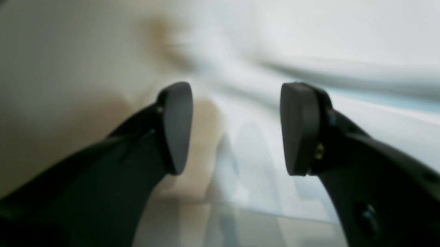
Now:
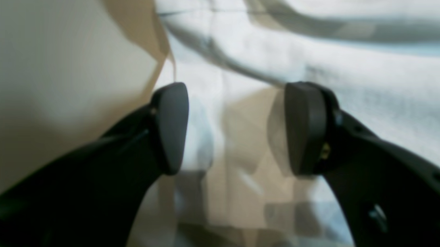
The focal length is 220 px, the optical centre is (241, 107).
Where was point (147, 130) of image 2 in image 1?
on the gripper
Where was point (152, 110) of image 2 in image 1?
on the gripper
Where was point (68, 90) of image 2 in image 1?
hidden
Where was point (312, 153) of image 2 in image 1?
on the gripper
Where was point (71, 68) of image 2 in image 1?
hidden
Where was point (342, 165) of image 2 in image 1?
on the gripper
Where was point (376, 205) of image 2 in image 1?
on the gripper
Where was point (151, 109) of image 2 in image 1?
on the gripper
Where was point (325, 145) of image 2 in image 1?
on the gripper
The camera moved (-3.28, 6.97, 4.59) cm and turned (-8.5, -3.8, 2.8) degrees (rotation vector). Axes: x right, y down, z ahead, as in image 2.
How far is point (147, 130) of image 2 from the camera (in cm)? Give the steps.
Match in image 1: it moves with the camera, so can't triangulate
Depth by eye ≈ 8.1 cm
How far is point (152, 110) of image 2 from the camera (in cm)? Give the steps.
Match in image 1: it moves with the camera, so can't triangulate
Depth by eye ≈ 8.3 cm
